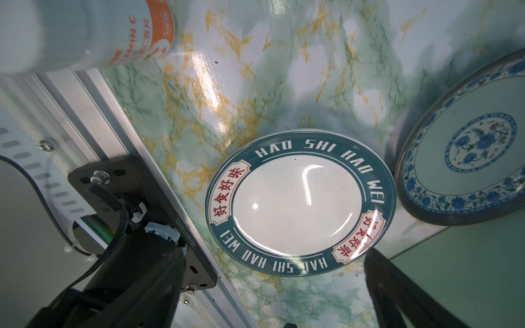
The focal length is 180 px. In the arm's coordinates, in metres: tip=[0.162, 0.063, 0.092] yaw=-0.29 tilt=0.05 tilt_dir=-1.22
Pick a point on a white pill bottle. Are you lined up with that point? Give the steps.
White pill bottle: pixel (55, 34)
Where the gripper would land: (268, 164)
Error right in the picture ≈ -0.067 m
Error up in the picture ≈ 0.093 m
Picture right, in the arm's axes = (cos(yaw), sin(yaw)) = (cos(-0.29), sin(-0.29)) = (0.958, -0.286)
Picture up, in the arm's axes = (-sin(yaw), cos(yaw)) = (0.286, 0.958)
Move = error right * picture right + error up * picture up = -0.067 * (0.958, -0.286) + 0.093 * (0.286, 0.958) = (-0.038, 0.108) m
New position = tip + move = (0.162, 0.063) + (-0.038, 0.108) = (0.124, 0.171) m
Distance to move = sqrt((-0.038)^2 + 0.108^2) = 0.114 m
Lined up (within 0.02 m)? 0.114 >= 0.02, so no
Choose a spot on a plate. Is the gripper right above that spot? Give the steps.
Plate: pixel (301, 195)
Where the gripper would land: (268, 164)
Error right in the picture ≈ 0.035 m
Error up in the picture ≈ -0.039 m
Picture right, in the arm's axes = (cos(yaw), sin(yaw)) = (cos(-0.29), sin(-0.29)) = (0.958, -0.286)
Picture up, in the arm's axes = (-sin(yaw), cos(yaw)) = (0.286, 0.958)
Move = error right * picture right + error up * picture up = 0.035 * (0.958, -0.286) + (-0.039) * (0.286, 0.958) = (0.022, -0.047) m
New position = tip + move = (0.162, 0.063) + (0.022, -0.047) = (0.184, 0.016) m
Distance to move = sqrt(0.022^2 + (-0.047)^2) = 0.052 m
Lined up (within 0.02 m)? 0.052 >= 0.02, so no
